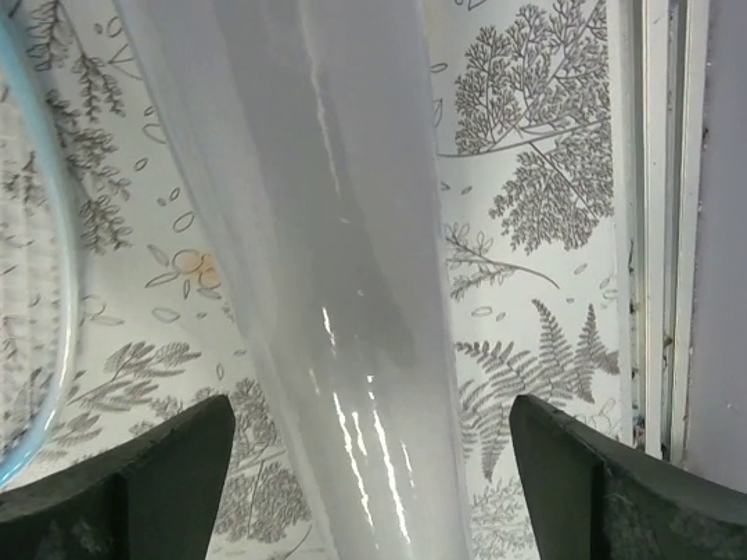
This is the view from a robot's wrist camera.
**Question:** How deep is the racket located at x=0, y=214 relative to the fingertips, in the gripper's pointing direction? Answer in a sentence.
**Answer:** The axial distance from the jaws to the racket located at x=0, y=214 is 2.0 inches.

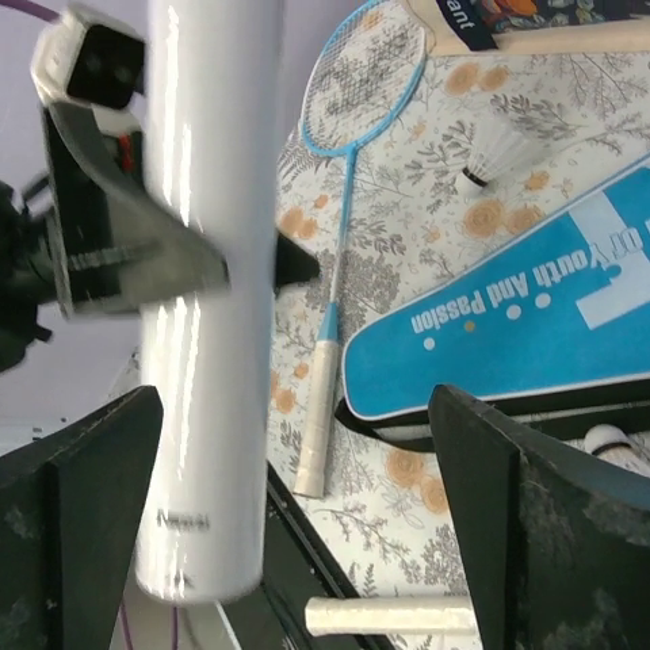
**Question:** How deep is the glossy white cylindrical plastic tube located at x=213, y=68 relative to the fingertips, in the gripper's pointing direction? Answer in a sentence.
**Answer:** The axial distance from the jaws to the glossy white cylindrical plastic tube located at x=213, y=68 is 5.9 inches.

